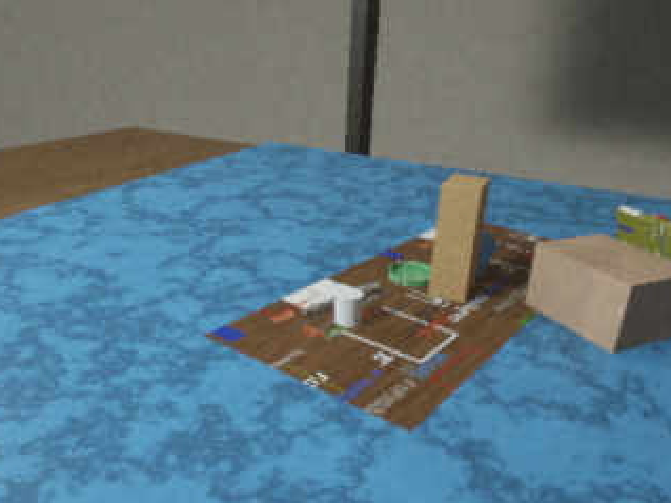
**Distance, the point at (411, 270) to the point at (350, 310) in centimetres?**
15.3 centimetres

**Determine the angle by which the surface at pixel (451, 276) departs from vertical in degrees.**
0 deg

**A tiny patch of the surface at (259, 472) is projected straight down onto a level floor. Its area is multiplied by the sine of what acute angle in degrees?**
90 deg

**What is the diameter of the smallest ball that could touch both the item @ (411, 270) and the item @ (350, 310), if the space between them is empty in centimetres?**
9.1 centimetres

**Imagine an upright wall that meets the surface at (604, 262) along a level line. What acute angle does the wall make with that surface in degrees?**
88 deg

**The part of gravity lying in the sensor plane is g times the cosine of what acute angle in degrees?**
20 deg

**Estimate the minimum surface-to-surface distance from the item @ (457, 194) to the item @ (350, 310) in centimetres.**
9.0 centimetres

